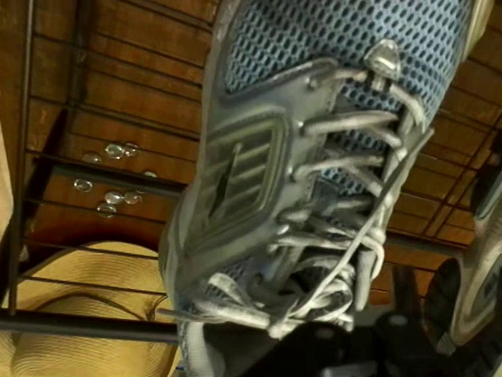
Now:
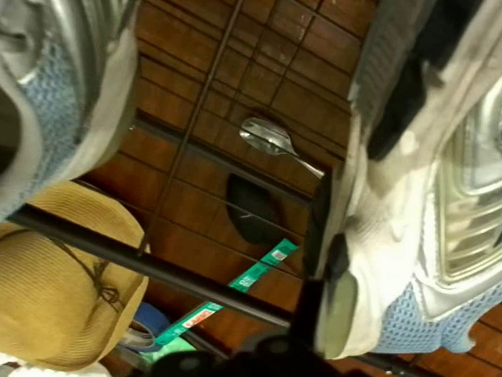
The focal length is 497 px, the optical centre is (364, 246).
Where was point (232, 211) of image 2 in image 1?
hidden
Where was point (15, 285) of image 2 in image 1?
[86, 352]
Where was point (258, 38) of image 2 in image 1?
hidden
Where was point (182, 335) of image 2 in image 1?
hidden
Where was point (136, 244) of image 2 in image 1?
hidden
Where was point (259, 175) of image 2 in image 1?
hidden
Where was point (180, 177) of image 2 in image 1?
hidden
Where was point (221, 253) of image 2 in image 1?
hidden
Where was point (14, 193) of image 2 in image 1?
hidden
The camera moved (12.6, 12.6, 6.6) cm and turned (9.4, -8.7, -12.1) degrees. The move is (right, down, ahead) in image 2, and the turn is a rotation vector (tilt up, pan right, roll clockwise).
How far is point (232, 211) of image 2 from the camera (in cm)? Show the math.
Same point in image 1: hidden, so can't triangulate
Depth by eye ≈ 66.4 cm
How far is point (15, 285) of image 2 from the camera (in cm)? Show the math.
Same point in image 1: (86, 352)
Lens distortion: small
Corrected for the turn = (86, 352) rotated by (-9.4, 8.7, 12.1) degrees = (146, 377)
Shift in x = 146 - 15 = 131 px
Pixels from centre = 146 - 364 = -218 px
Depth = (focal length × move right - pixels from centre × move ahead) / shift = (497 × 12.6 - (-218) × 6.6) / 131 = (6262.2 - (-1438.8)) / 131 = 7701 / 131 = 58.8 cm
